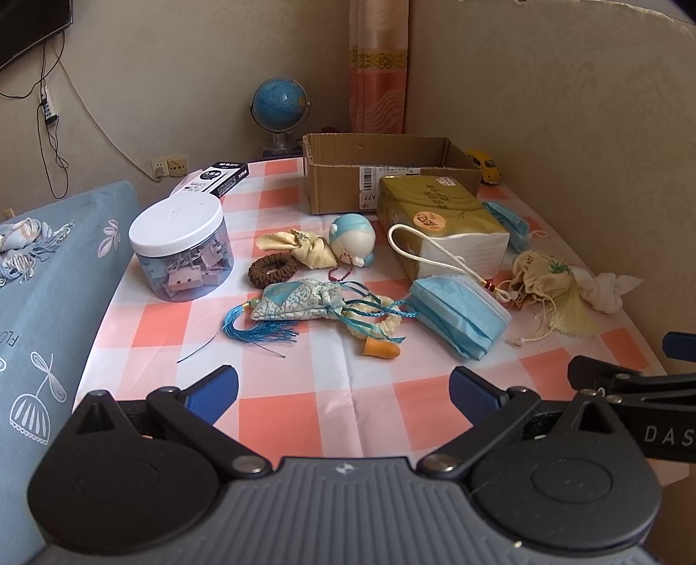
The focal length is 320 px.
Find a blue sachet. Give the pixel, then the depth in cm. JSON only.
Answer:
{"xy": [295, 300], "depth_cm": 25.8}

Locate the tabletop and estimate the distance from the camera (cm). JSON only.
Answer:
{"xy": [330, 417], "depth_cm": 20.6}

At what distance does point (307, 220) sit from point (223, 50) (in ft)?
3.62

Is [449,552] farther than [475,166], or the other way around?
[475,166]

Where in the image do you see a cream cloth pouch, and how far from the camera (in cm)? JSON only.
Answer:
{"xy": [304, 250], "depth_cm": 30.9}

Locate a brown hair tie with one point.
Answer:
(271,270)

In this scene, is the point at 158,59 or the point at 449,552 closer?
the point at 449,552

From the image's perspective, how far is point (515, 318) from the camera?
0.27 m

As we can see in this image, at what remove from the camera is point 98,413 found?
2.77 inches

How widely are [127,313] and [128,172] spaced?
4.286 ft

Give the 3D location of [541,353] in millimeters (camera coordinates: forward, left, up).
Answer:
(242, -172, -53)

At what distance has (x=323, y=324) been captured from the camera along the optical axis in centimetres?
26.8

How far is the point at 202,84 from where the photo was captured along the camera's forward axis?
3.343ft

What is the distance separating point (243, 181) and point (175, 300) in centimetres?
27.8

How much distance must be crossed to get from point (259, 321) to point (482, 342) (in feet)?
0.60

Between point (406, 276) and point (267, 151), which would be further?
point (267, 151)

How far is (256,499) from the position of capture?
0.162 feet

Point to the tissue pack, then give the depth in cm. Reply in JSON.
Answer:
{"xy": [439, 217], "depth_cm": 28.3}

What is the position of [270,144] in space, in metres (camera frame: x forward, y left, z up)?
(1.166, 0.289, 0.582)

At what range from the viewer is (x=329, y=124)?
125.1 cm

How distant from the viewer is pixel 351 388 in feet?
0.74

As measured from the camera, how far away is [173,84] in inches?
38.59

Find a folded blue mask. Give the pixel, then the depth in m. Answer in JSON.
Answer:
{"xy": [461, 317], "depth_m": 0.239}
